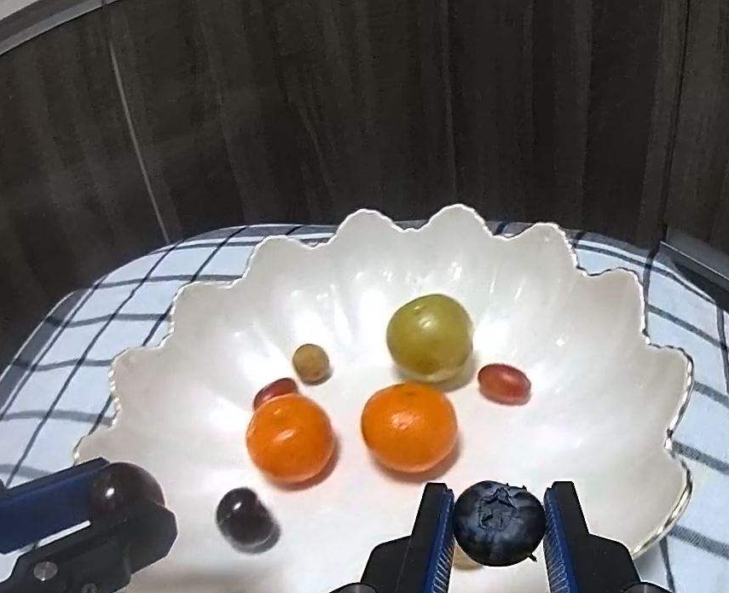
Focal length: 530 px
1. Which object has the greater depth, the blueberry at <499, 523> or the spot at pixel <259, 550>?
the spot at pixel <259, 550>
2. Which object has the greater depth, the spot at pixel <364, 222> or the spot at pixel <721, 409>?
the spot at pixel <364, 222>
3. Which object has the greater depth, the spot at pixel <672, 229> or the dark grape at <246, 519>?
the spot at pixel <672, 229>
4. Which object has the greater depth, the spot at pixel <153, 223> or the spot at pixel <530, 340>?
the spot at pixel <153, 223>
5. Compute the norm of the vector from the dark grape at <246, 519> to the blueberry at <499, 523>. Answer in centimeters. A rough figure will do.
16 centimeters
